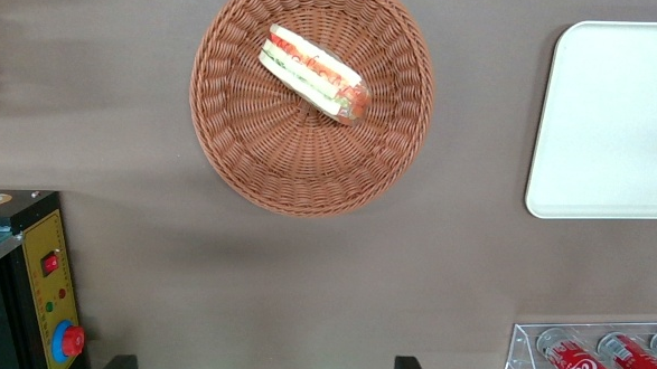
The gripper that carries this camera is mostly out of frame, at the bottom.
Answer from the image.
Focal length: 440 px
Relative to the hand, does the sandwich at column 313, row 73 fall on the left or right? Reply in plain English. Horizontally, the sandwich at column 313, row 73 is offset from the gripper to the right.
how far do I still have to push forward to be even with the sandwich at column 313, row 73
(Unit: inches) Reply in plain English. Only counting the approach direction, the sandwich at column 313, row 73 is forward of the fingertip plane by 13.1 in.
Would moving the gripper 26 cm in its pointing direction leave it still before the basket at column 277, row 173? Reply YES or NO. YES
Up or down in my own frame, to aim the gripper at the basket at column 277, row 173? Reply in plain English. To aim directly at the basket at column 277, row 173, the end effector must shift, in its own frame, up.
